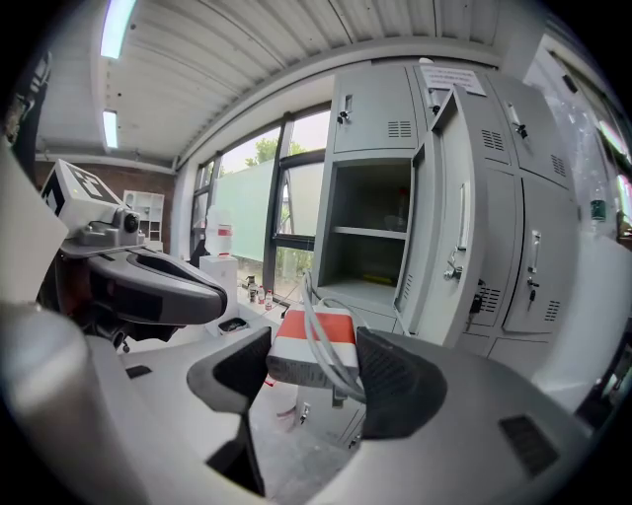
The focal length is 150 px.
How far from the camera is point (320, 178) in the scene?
52.22 inches

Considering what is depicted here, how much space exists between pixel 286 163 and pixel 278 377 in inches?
66.49

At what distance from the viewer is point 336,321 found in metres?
0.098

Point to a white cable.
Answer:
(329, 345)

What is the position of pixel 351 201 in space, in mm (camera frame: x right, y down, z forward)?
(163, -245, 663)

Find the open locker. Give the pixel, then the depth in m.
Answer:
(370, 207), 0.712 m

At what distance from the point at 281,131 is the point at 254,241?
1.348m

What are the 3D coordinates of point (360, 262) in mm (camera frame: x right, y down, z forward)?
(249, 48, 805)

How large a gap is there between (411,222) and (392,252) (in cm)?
41.8

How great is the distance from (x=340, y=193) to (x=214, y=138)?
2.710 metres

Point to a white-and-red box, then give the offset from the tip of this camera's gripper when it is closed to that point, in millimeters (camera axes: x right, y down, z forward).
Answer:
[297, 360], offset (-3, 3, -38)

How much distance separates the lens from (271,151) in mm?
1580

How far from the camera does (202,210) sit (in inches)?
97.04

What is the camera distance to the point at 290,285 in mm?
1593

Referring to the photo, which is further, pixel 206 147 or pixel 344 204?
pixel 206 147

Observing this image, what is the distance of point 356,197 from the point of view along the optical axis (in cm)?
73.8

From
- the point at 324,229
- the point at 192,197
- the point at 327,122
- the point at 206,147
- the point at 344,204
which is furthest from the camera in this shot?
the point at 192,197

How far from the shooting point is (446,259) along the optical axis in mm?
182

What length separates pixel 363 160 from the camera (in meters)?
0.395

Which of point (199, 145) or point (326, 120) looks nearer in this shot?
point (326, 120)
